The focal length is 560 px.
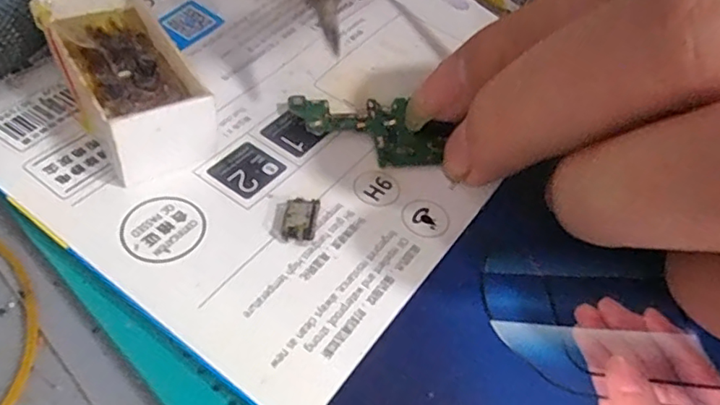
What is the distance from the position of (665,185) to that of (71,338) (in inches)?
4.08

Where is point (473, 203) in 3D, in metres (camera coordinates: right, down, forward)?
(0.025, 0.000, 0.122)

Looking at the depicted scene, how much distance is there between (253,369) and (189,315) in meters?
0.015

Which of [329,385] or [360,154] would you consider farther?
[360,154]

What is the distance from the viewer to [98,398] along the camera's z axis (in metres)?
0.099

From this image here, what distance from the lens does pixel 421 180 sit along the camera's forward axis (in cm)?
12.5

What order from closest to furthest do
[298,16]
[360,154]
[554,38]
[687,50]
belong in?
1. [687,50]
2. [554,38]
3. [360,154]
4. [298,16]

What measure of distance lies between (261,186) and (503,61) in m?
0.055

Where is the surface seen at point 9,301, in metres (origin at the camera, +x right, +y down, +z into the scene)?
(-0.068, 0.019, 0.108)

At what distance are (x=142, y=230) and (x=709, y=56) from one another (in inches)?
3.82

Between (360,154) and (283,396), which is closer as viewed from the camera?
(283,396)

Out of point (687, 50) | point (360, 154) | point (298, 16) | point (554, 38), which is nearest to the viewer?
point (687, 50)

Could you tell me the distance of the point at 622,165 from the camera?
81mm

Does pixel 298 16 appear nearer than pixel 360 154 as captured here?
No

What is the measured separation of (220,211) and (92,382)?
39 mm

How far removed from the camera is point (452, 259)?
0.365ft

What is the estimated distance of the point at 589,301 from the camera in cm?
10.8

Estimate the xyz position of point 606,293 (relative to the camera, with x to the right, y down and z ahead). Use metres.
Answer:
(0.049, 0.018, 0.109)

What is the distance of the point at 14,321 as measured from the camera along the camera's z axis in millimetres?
106

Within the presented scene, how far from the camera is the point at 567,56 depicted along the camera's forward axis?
8.8cm

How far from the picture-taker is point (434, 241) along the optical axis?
0.114m

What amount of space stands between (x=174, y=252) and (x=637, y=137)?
81 millimetres

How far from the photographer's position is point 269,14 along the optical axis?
15.4 cm
